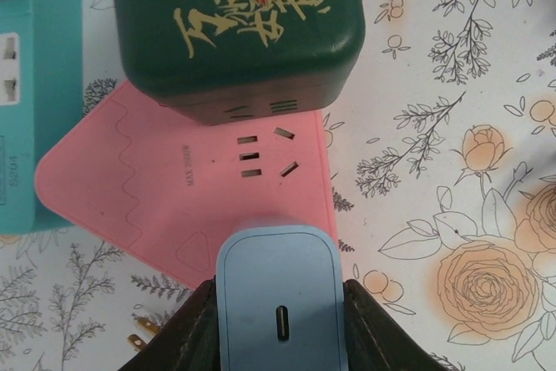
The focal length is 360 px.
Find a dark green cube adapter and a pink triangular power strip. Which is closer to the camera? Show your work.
Dark green cube adapter: pixel (242, 38), depth ≈ 7.8 cm
Pink triangular power strip: pixel (151, 178), depth ≈ 12.1 cm
Compare the depths: 7.8 < 12.1
Closer to the camera: dark green cube adapter
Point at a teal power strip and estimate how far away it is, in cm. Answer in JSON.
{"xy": [18, 37], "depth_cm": 16.7}
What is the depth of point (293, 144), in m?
0.123
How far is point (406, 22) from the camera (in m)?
0.155
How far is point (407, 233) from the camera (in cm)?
15.5
